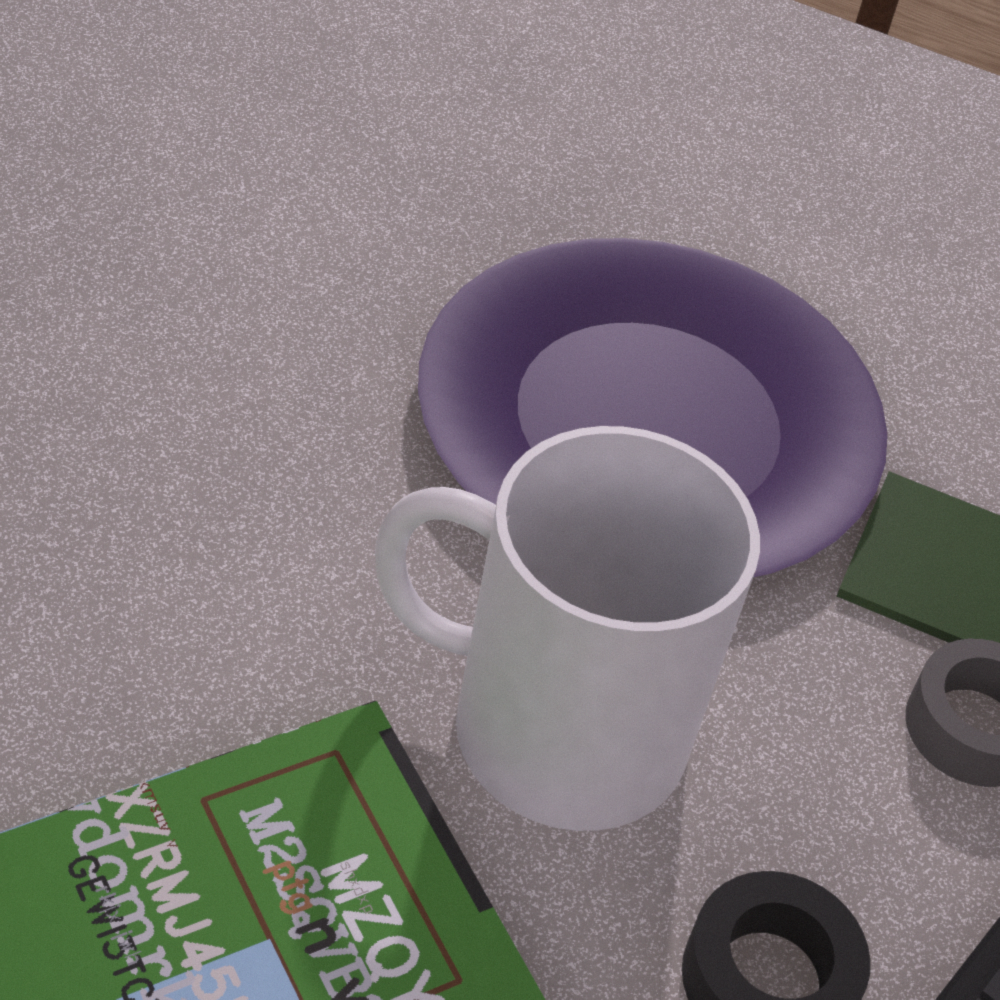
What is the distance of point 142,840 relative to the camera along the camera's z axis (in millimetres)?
602

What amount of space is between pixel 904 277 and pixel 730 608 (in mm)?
312

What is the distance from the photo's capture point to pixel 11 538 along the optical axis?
68.6 cm

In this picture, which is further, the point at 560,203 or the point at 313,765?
the point at 560,203

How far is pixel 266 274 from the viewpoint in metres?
0.789

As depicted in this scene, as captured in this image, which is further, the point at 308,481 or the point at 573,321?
the point at 573,321

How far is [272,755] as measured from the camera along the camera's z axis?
62.8 cm

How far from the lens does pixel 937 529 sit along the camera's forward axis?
738 mm

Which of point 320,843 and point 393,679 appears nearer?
point 320,843

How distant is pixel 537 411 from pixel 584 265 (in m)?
0.078

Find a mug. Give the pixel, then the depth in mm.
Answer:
[567,671], 578 mm

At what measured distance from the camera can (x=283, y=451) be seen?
728 mm

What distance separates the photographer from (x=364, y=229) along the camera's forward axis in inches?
32.04

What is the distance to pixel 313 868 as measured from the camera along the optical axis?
60.3 cm

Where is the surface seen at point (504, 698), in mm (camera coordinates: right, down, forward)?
(1, 61, 606)

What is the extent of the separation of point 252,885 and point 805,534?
243mm

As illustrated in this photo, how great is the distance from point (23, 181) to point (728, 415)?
0.988 ft

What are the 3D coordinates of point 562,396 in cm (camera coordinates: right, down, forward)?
(2.4, -4.0, 75.9)
